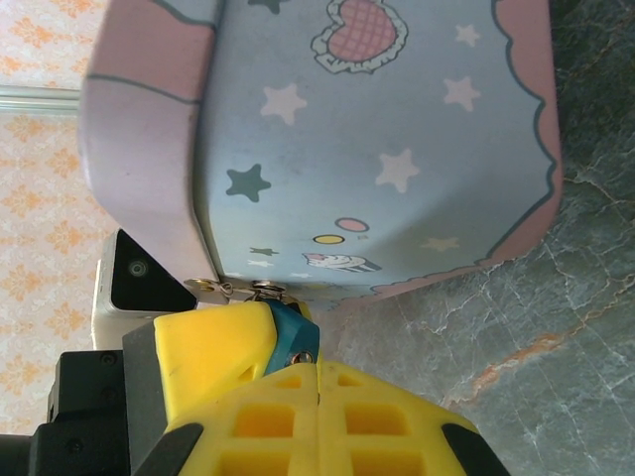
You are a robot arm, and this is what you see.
Camera distance of the point at (182, 352)?
Answer: Roughly 0.110m
For my depth test, please say which of the point at (48, 72) and the point at (413, 17) is the farther object.
Answer: The point at (48, 72)
Is the point at (355, 201) less than 0.093m away from where the picture was taken? True or false?
Answer: True
What's the depth to the point at (600, 358)?
Answer: Roughly 0.116m
Is it the point at (113, 347) or the point at (330, 402) that's closer to the camera?
Answer: The point at (330, 402)
Length of the straight line joining the point at (355, 201) and the point at (600, 358)?
Answer: Roughly 0.100m
